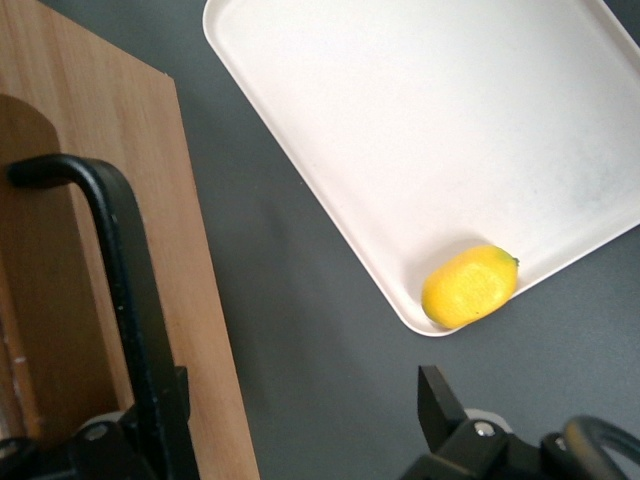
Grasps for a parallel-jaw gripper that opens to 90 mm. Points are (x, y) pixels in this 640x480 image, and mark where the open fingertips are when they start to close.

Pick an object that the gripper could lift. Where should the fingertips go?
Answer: [[442, 247], [491, 315]]

